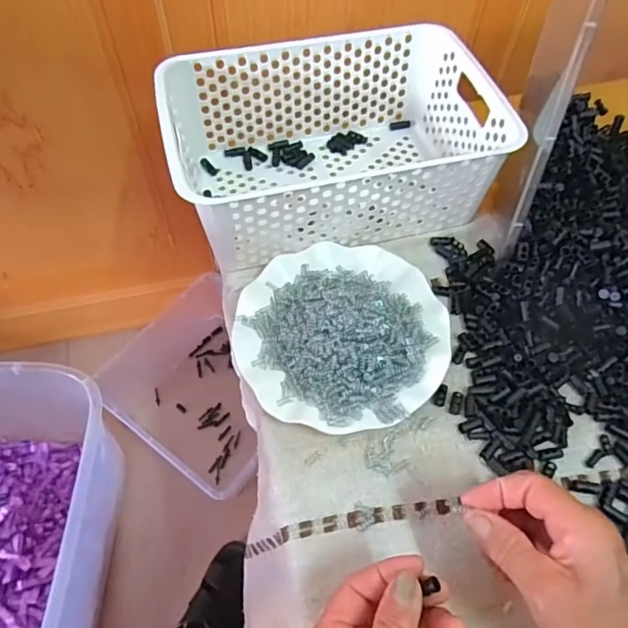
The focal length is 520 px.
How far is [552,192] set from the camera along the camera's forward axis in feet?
1.57

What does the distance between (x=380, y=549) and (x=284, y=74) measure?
1.515 feet

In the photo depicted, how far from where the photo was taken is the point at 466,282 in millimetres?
492

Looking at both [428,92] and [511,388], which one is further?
[428,92]

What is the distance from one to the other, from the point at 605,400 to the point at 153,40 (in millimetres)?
589

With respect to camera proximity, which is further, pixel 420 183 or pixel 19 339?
pixel 19 339

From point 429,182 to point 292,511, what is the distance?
0.973 ft

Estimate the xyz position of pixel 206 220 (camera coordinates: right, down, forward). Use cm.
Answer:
(-9.0, -7.9, 43.6)

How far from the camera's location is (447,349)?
443 mm

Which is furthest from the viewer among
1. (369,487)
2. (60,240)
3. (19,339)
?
(19,339)

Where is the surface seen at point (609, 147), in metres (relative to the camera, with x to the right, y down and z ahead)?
(0.296, -0.167, 0.520)

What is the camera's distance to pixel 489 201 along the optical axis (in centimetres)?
54.6

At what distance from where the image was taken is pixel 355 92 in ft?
1.90

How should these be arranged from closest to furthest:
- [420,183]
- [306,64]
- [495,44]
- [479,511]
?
[479,511] < [420,183] < [306,64] < [495,44]

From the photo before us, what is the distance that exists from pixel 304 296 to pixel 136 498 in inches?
22.96

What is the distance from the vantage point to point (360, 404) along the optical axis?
414 millimetres

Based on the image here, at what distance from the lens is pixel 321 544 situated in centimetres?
37.5

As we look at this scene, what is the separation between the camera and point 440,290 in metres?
0.50

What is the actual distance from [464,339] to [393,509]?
0.533 ft

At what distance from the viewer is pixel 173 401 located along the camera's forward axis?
95.5 cm

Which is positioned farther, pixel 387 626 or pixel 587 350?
pixel 587 350

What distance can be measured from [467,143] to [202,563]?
72.4 centimetres

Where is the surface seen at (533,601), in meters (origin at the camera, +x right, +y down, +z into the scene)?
(0.119, 0.156, 0.280)
